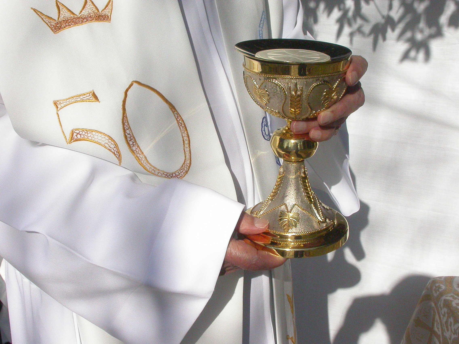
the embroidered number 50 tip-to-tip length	0.144m.
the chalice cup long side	0.219m.
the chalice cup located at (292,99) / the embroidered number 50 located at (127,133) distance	0.164m.
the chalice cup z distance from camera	0.600m.
